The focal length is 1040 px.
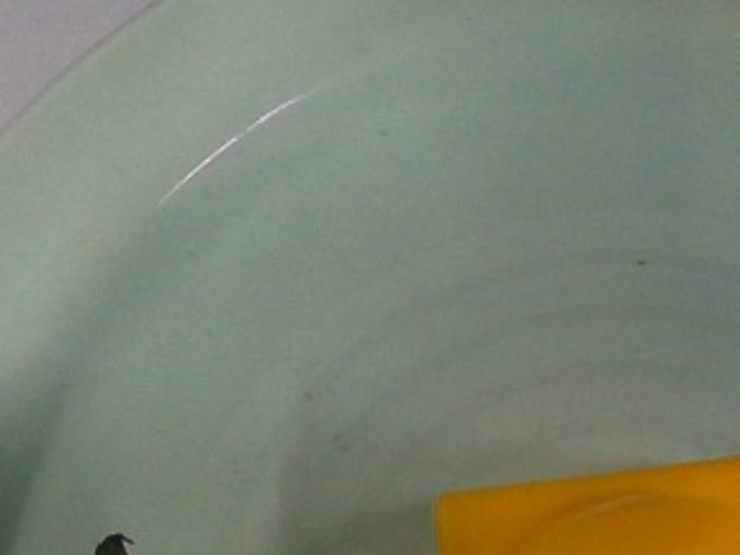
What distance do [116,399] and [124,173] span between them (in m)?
0.026

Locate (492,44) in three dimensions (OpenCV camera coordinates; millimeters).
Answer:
(15, -28, 127)

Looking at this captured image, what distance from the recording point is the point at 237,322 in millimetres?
127

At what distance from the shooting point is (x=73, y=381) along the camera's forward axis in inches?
4.93

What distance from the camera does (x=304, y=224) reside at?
0.128 m

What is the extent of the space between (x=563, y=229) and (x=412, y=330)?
2.2 cm

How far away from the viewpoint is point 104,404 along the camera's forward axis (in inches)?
4.94

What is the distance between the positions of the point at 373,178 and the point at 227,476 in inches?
1.57

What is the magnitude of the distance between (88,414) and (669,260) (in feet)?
0.234

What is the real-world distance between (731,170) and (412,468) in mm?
52

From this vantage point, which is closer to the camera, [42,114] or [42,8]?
[42,114]

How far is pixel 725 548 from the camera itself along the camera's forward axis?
76 millimetres

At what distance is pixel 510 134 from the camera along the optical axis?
12.8 centimetres

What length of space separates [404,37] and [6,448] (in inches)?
2.63

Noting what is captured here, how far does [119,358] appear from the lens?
12.6cm

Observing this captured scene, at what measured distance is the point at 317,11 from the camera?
4.86 inches

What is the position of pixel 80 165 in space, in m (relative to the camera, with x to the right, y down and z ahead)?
(-0.032, -0.012, 0.122)

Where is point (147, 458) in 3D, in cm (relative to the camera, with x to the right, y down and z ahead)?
(-2.6, 2.2, 12.5)

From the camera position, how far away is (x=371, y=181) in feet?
0.421
